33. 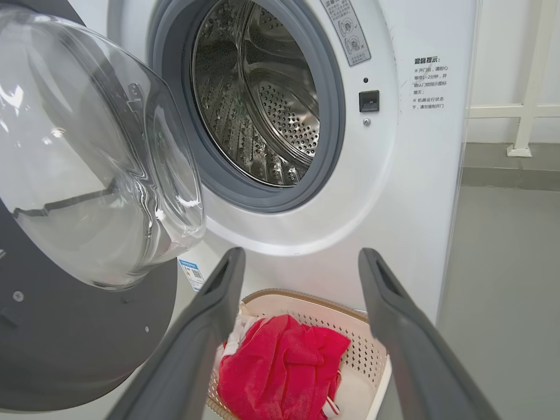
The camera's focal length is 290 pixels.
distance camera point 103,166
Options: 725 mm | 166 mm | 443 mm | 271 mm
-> 271 mm
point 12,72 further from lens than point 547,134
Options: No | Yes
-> No
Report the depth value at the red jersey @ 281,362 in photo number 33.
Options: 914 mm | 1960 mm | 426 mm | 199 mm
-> 426 mm
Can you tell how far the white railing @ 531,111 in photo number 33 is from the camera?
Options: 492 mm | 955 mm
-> 955 mm
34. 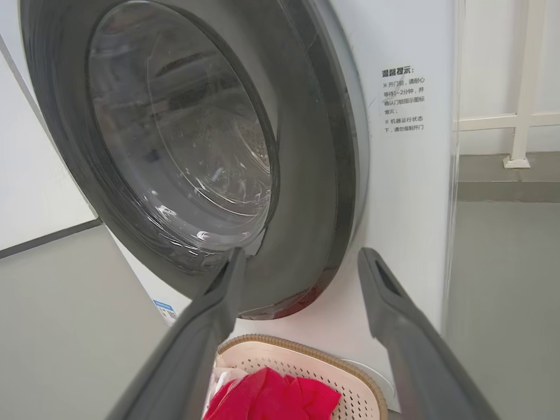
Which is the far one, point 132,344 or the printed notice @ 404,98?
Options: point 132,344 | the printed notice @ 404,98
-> point 132,344
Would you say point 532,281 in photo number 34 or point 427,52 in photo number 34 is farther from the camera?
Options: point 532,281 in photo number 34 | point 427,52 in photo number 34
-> point 532,281 in photo number 34
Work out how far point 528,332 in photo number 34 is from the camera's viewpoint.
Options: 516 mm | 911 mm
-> 516 mm
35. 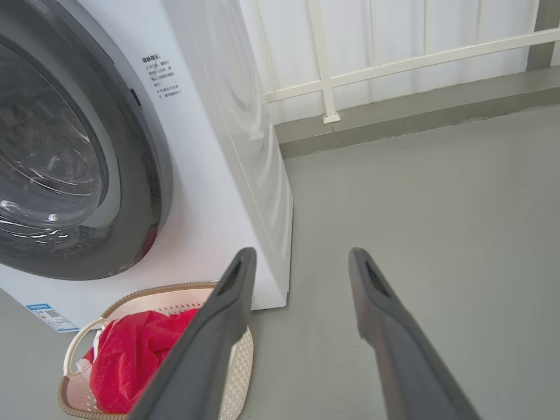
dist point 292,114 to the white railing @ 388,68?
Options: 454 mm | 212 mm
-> 454 mm
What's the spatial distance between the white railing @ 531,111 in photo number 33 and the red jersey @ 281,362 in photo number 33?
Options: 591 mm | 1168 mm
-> 1168 mm
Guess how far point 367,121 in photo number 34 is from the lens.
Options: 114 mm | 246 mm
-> 246 mm
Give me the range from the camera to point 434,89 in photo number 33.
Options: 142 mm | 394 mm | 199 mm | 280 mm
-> 280 mm
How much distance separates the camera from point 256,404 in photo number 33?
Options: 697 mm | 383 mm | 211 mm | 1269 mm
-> 383 mm
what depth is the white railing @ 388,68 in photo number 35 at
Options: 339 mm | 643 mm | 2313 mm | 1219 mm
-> 1219 mm
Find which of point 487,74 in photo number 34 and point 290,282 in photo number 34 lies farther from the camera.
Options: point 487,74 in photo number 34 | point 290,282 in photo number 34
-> point 487,74 in photo number 34
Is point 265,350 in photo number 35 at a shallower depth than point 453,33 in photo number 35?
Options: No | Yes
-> Yes
